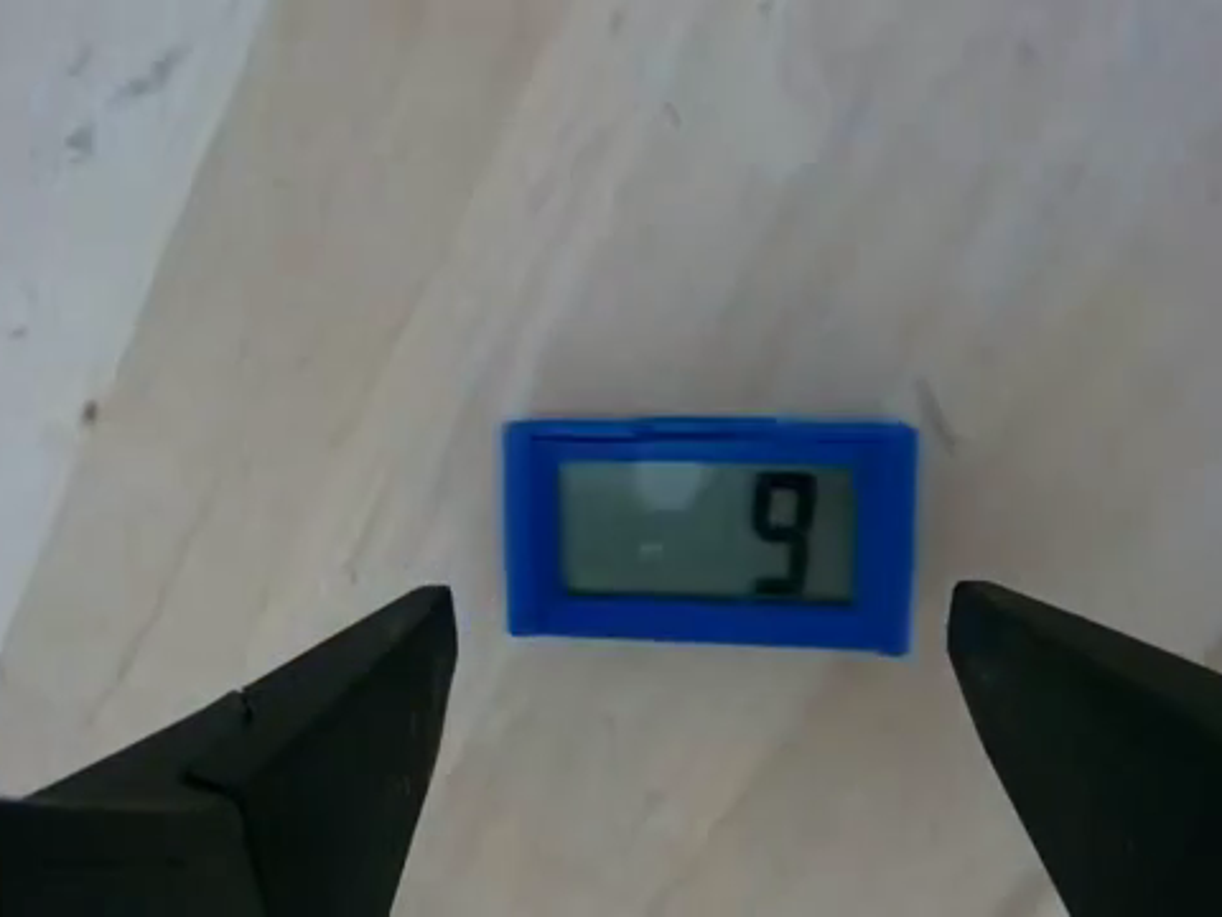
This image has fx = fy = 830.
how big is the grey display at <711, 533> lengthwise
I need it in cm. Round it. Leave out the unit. 7
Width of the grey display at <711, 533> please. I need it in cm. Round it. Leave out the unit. 4
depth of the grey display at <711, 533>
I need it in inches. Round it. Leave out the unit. 6
